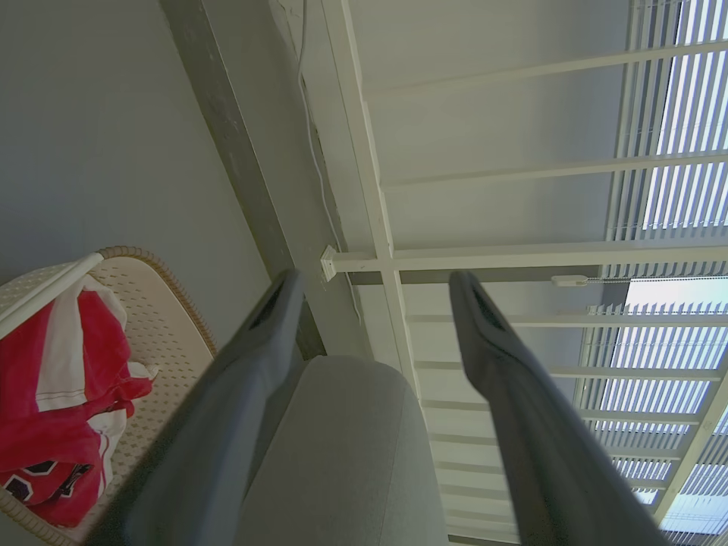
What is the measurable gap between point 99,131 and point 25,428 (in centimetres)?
35.9

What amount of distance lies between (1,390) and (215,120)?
0.512 metres

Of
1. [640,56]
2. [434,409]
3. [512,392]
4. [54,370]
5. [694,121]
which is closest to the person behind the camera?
[512,392]

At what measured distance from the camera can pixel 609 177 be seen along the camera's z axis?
918mm

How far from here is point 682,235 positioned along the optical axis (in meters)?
0.832

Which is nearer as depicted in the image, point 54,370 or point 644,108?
point 54,370

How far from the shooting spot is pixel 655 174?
772mm

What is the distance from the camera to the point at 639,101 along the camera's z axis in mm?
721

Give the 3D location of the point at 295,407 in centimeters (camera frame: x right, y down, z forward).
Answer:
(-13.0, 25.4, 70.2)

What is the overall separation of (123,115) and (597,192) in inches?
41.44

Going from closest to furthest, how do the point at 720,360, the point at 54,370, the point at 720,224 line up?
the point at 54,370
the point at 720,224
the point at 720,360

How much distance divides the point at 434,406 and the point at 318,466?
733mm

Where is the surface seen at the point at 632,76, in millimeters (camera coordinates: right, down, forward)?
(544, -399, 715)

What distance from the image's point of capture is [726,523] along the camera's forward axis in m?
1.458

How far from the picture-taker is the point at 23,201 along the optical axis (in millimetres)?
381

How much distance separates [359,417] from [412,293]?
1.986ft

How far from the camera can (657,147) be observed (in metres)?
0.754

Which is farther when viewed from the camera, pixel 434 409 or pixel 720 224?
pixel 434 409

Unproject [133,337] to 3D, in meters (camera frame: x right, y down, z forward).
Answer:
(-0.301, 0.085, 0.476)

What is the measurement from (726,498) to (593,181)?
1.458 meters

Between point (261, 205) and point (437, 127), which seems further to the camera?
point (437, 127)

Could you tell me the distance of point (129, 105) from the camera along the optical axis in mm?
506

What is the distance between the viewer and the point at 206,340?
1.522 feet
